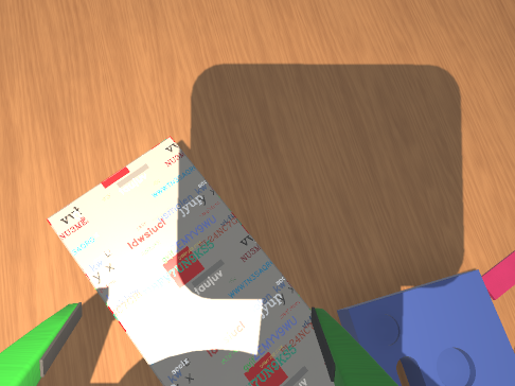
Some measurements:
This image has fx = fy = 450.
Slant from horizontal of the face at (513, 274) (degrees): 0
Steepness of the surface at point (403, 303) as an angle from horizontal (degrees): 0
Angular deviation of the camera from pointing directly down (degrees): 19
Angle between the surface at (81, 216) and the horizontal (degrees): 0
